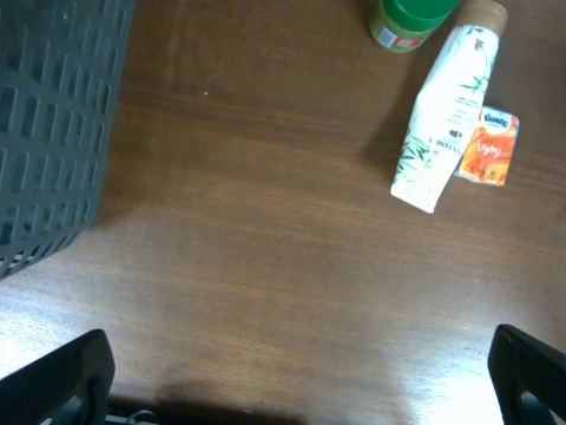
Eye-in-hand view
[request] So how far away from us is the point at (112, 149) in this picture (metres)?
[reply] approximately 0.420 metres
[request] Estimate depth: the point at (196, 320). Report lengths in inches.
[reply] approximately 16.8 inches
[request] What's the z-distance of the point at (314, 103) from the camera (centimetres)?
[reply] approximately 41.4 centimetres
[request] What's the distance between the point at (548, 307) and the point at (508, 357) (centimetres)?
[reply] approximately 42.8 centimetres
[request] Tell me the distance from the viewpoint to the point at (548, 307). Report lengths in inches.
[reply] approximately 16.5 inches
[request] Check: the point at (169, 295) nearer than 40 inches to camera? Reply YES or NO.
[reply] YES
